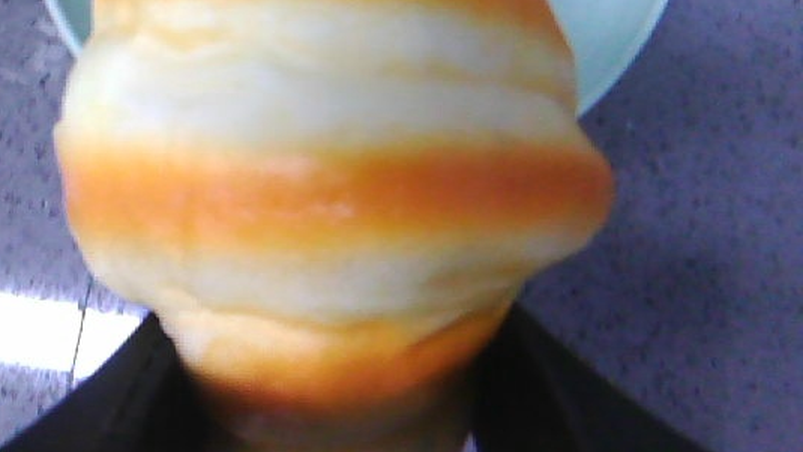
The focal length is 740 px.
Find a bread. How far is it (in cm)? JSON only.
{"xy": [327, 156], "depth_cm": 8.5}
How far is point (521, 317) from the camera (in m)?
0.101
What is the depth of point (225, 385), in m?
0.098
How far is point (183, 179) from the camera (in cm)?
8.4
